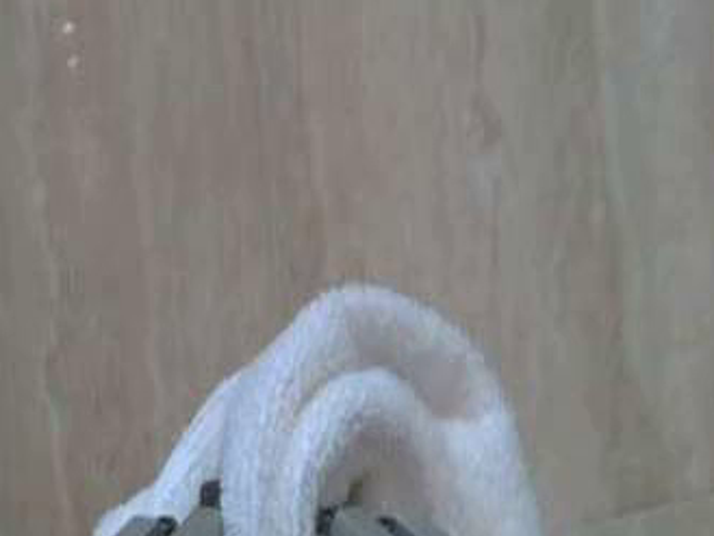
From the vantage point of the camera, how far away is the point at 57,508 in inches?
10.93

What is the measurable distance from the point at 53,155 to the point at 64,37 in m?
0.038

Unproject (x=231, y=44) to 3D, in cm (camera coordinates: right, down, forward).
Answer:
(-5.6, -7.3, 30.5)

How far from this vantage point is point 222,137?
0.992 feet

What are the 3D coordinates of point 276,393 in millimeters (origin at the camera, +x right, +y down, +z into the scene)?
(-20, 23, 173)

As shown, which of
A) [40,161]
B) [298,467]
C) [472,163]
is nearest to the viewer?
[298,467]

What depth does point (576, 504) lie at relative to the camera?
35.3 centimetres

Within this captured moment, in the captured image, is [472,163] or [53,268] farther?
[472,163]

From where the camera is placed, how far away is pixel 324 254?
31.6 cm

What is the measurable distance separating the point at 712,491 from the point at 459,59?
0.654 ft

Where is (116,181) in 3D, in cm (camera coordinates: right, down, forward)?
(-10.2, -2.8, 28.8)

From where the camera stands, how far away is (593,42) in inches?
14.21

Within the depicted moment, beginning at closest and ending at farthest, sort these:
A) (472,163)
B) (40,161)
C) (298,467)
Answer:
(298,467) → (40,161) → (472,163)

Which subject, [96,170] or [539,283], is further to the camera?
[539,283]

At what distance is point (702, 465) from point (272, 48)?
0.836 ft

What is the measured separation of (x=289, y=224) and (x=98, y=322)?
0.088 metres

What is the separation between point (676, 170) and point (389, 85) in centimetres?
14.7

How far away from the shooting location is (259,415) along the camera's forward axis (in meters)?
0.171

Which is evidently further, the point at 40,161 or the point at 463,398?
the point at 40,161

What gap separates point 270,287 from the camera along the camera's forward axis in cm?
30.8

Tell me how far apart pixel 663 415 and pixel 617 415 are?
0.024 meters

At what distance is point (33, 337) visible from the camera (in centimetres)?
27.6

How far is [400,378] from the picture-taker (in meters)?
0.192
